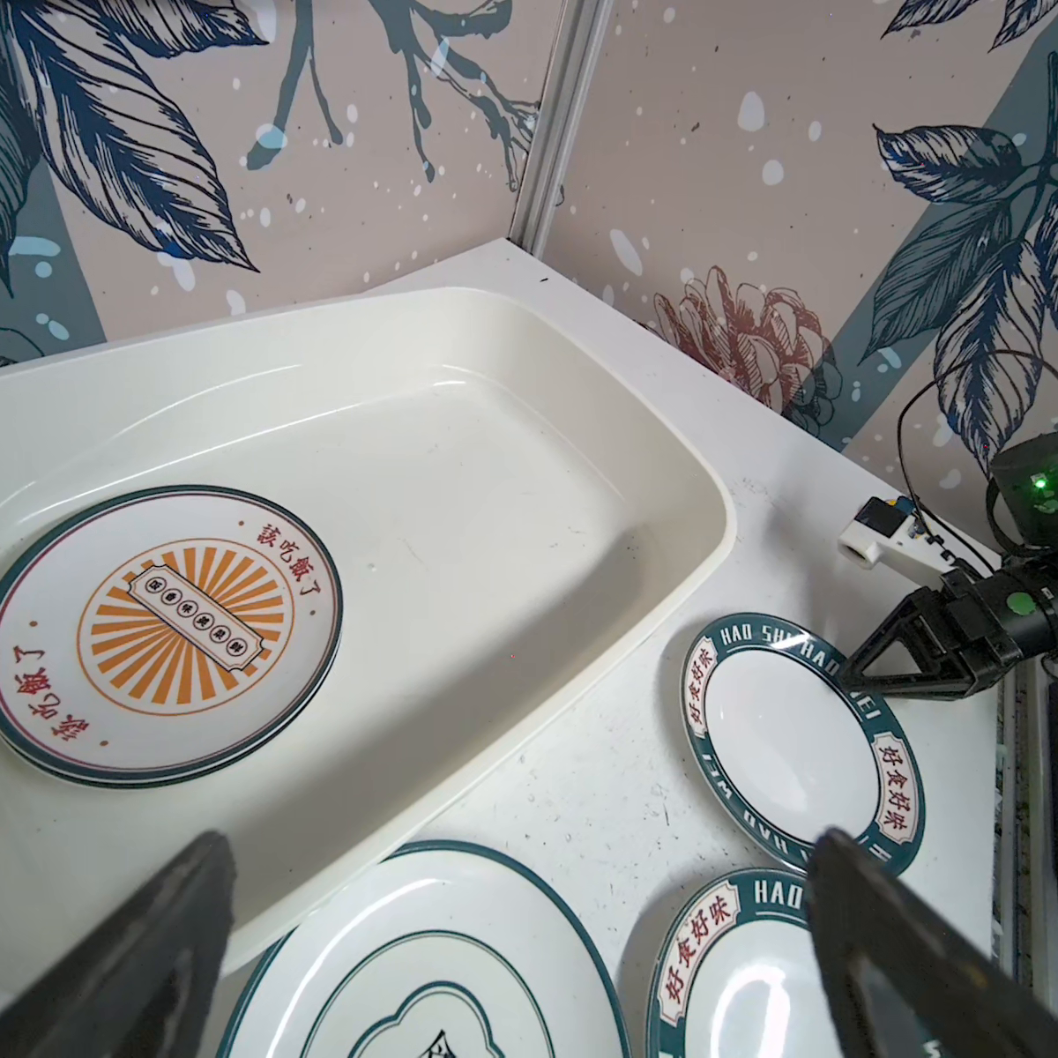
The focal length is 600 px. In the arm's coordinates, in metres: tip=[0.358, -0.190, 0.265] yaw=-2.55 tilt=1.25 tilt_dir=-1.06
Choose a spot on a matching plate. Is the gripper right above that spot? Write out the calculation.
Matching plate: at (800, 751)
Going straight down, the gripper lands at: (384, 1044)
Gap right in the picture ≈ 0.271 m
Gap up in the picture ≈ 0.152 m
Picture right, in the arm's axes = (cos(yaw), sin(yaw)) = (cos(-2.55), sin(-2.55)) = (-0.830, -0.558)
Picture up, in the arm's axes = (-sin(yaw), cos(yaw)) = (0.558, -0.830)
Move = gap right * picture right + gap up * picture up = 0.271 * (-0.830, -0.558) + 0.152 * (0.558, -0.830) = (-0.140, -0.277) m
Goal = tip + move = (0.358, -0.190) + (-0.140, -0.277) = (0.218, -0.467) m
Length of the move = sqrt((-0.140)^2 + (-0.277)^2) = 0.310 m
Lined up (within 0.02 m)? 0.310 >= 0.02, so no
